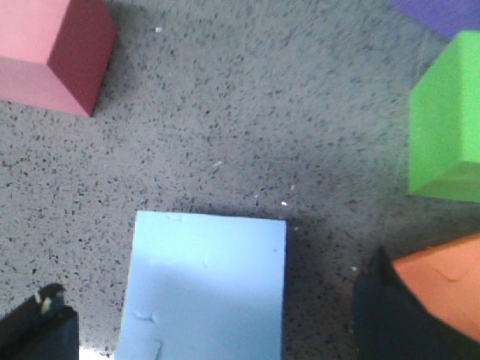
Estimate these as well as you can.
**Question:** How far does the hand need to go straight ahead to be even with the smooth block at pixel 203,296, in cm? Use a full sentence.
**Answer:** Projected onto the approach axis, the distance from the fingertips to the smooth block at pixel 203,296 comes to 4.2 centimetres.

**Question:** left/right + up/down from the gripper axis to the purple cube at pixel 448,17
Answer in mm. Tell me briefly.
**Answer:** Move 135 millimetres right and 81 millimetres up.

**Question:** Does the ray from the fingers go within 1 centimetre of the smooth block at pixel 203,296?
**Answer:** no

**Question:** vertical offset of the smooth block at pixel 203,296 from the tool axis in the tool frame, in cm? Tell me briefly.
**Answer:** You'd move 2.3 centimetres down.

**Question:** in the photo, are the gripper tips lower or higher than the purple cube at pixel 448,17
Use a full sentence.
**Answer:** The gripper tips are lower in the photo.

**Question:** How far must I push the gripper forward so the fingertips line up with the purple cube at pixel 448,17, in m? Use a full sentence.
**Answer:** The approach depth from the fingertips to the purple cube at pixel 448,17 is about 0.165 metres.

